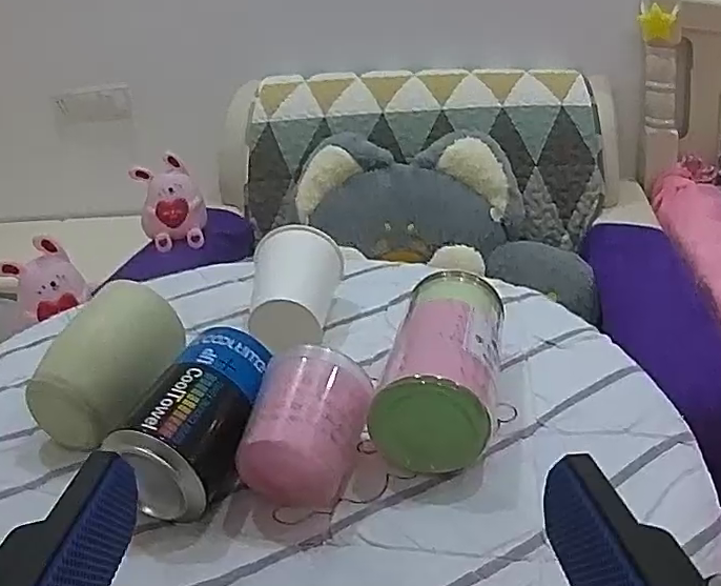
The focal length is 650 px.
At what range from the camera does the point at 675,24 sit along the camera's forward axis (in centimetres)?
102.9

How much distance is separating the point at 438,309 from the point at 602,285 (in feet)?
1.876

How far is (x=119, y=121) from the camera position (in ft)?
4.760

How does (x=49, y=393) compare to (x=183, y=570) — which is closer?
(x=183, y=570)

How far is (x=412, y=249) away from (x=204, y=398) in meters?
0.707

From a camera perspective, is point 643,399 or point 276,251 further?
point 276,251

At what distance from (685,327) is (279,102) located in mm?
848

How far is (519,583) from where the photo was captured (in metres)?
0.269

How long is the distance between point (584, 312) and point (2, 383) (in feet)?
2.370

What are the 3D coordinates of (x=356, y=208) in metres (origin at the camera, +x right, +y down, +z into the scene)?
(-0.006, -0.135, 1.041)

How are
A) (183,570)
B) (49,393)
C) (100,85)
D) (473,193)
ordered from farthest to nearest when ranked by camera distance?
(100,85) > (473,193) > (49,393) > (183,570)

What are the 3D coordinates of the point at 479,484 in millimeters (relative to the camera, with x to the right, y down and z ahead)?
(64, 102, 333)

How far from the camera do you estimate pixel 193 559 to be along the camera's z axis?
0.299 m

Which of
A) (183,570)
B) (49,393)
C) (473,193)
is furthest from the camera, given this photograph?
(473,193)

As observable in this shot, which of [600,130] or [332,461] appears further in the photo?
[600,130]

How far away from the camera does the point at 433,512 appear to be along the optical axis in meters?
0.317

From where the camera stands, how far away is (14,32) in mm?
1390

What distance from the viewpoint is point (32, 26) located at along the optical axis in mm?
1375

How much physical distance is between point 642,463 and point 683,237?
0.777 meters

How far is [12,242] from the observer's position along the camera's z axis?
1494 mm

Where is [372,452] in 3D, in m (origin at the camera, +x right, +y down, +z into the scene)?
(0.007, 0.091, 0.365)

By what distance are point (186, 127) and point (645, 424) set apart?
1.291 m

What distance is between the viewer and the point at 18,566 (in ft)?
0.251
